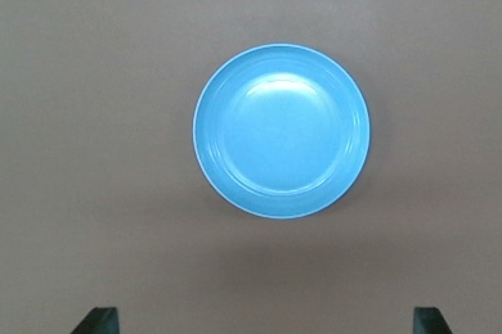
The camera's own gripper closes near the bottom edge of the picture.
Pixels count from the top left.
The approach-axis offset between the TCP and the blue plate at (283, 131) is 414 millimetres.
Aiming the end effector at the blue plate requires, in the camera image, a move up.
